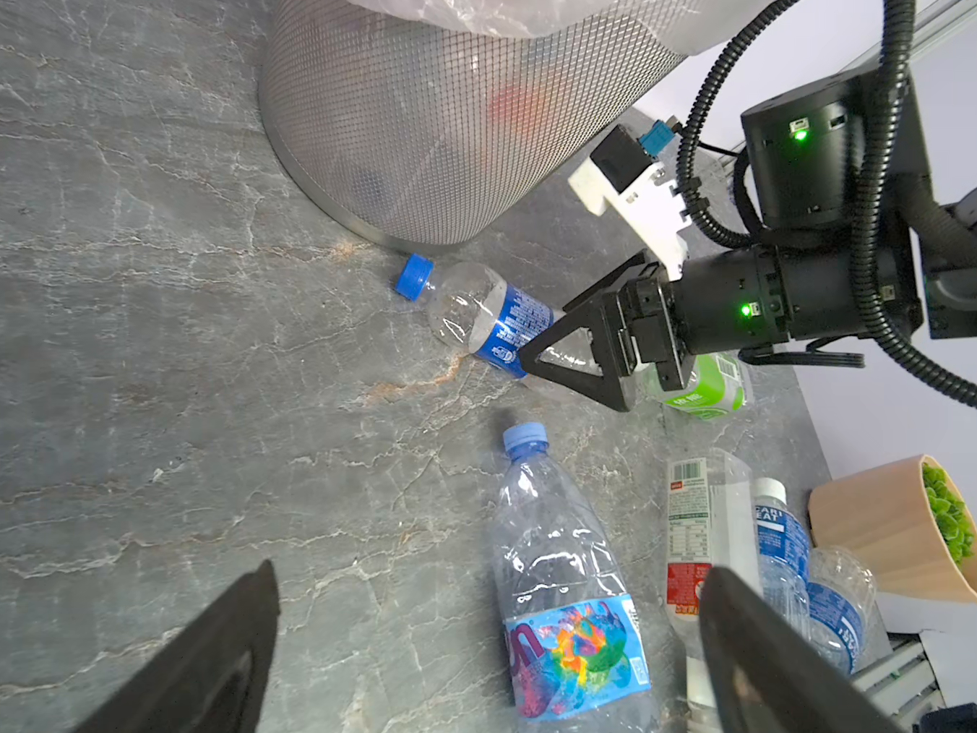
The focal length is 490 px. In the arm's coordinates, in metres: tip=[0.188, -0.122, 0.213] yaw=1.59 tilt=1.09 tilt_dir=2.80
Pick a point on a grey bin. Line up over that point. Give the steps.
Grey bin: pixel (421, 121)
Spot straight below the gripper: (232, 615)
Offset right in the picture ≈ 0.022 m
Offset up in the picture ≈ 0.222 m
Picture right, in the arm's axes = (cos(yaw), sin(yaw)) = (cos(1.59), sin(1.59)) = (-0.019, 1.000)
Picture up, in the arm's axes = (-sin(yaw), cos(yaw)) = (-1.000, -0.019)
Move = offset right * picture right + offset up * picture up = 0.022 * (-0.019, 1.000) + 0.222 * (-1.000, -0.019) = (-0.222, 0.018) m
Goal = tip + move = (0.188, -0.122) + (-0.222, 0.018) = (-0.034, -0.104) m
Distance to move = sqrt((-0.222)^2 + 0.018^2) = 0.223 m
Lined up before the move (within 0.02 m)? 0.223 >= 0.02, so no
